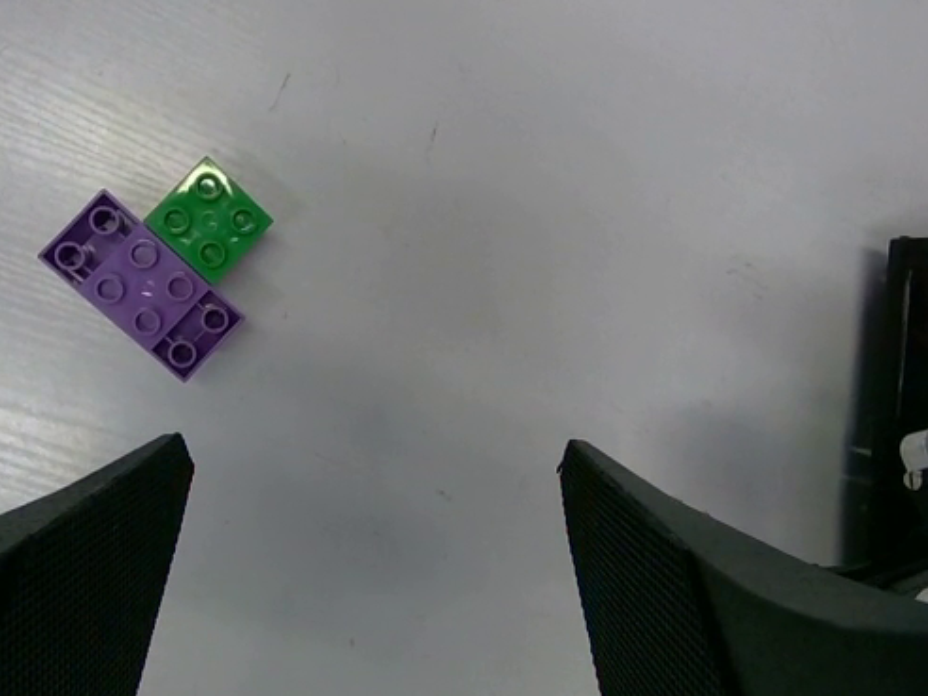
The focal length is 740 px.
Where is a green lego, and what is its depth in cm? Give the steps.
Position in the image: (208, 221)
Edges: (175, 189), (244, 253)
Apparent size = sqrt((244 - 175)^2 + (253 - 189)^2) = 94 px
True size ≈ 3.1 cm
Depth = focal length * true size / apparent size = 740 * 3.1 / 94 = 24.4 cm
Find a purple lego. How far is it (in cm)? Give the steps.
Position in the image: (108, 255)
Edges: (72, 223), (212, 349)
Apparent size = sqrt((212 - 72)^2 + (349 - 223)^2) = 188 px
True size ≈ 6.2 cm
Depth = focal length * true size / apparent size = 740 * 6.2 / 188 = 24.4 cm
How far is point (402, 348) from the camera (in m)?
0.317
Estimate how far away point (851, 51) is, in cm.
36.0
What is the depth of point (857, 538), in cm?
40.0
